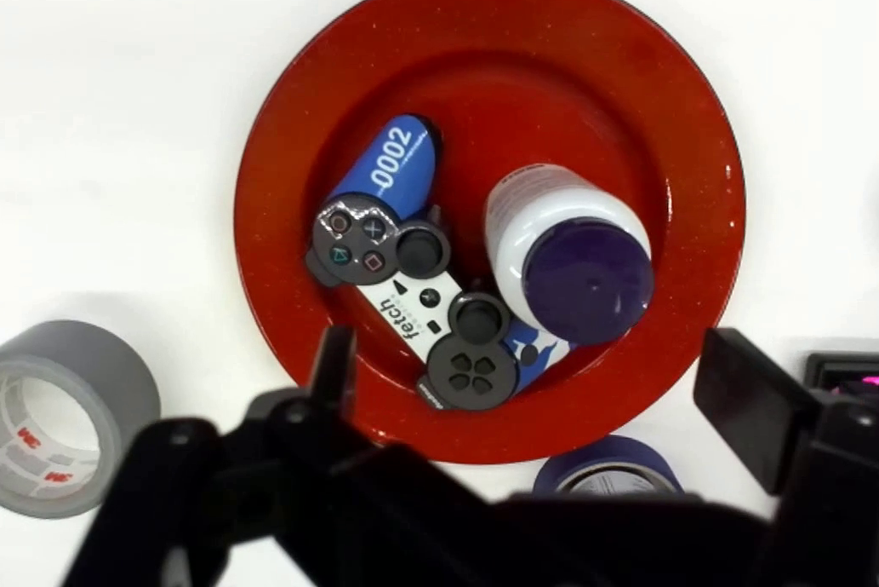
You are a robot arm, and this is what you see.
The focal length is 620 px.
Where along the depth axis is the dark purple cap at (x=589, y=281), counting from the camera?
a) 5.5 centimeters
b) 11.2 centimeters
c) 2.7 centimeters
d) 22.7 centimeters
d)

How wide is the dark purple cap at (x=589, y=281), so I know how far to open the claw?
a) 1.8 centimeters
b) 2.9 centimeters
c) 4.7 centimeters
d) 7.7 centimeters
c)

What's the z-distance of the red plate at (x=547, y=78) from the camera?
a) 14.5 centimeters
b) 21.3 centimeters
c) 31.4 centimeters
c)

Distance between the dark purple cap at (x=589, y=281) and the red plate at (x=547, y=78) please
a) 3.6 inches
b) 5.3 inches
b)

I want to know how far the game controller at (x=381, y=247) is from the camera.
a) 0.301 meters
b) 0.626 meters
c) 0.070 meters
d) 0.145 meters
a)

